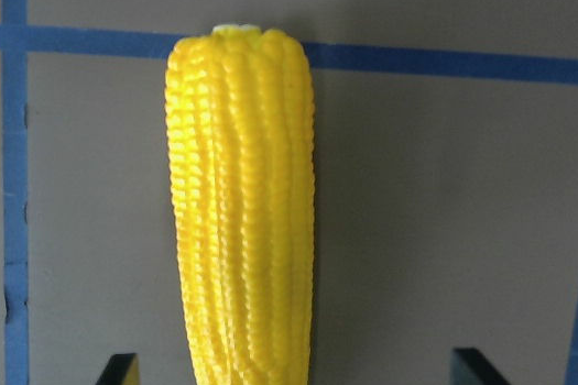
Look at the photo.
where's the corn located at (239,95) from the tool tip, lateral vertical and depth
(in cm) left 1.6, up 8.4 and forward 0.8
